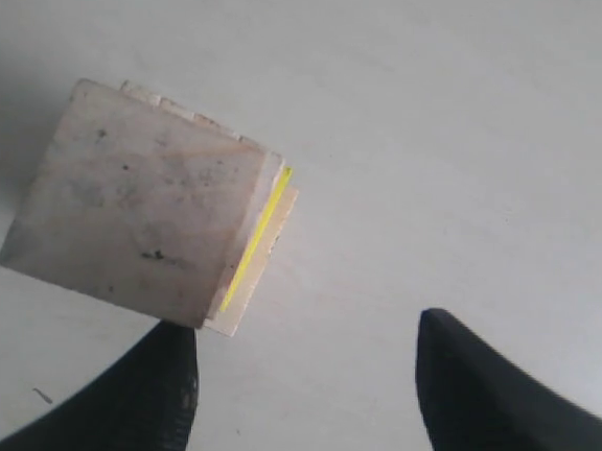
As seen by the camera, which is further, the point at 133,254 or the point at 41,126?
the point at 41,126

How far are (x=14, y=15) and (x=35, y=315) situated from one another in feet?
0.609

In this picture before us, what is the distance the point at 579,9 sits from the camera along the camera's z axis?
384 millimetres

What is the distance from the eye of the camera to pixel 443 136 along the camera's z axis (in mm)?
360

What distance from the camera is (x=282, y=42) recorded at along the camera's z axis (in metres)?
0.345

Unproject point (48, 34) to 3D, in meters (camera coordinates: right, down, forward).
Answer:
(-0.157, -0.119, 0.320)

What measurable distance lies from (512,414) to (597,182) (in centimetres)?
35.8

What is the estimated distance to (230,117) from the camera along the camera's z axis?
33.6 cm

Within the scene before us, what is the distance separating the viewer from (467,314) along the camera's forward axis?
0.356 m

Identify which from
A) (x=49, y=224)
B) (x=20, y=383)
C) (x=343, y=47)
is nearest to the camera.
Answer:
(x=49, y=224)

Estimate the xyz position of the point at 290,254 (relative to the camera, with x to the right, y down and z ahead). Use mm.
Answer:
(-7, 19, 339)

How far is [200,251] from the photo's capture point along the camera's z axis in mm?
103

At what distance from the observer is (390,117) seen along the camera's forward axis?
354 mm

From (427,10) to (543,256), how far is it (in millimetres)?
192

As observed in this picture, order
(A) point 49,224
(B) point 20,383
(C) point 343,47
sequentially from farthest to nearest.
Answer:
(C) point 343,47
(B) point 20,383
(A) point 49,224

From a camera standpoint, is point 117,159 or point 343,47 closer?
point 117,159

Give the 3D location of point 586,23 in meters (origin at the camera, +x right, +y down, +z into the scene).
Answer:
(0.214, -0.152, 0.384)

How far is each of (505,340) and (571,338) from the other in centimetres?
4.9

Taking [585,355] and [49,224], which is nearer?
[49,224]

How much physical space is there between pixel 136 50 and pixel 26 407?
22.7cm

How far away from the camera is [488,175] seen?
36.4 cm

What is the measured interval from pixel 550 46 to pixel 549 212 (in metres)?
0.123

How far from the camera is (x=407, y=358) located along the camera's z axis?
347 millimetres
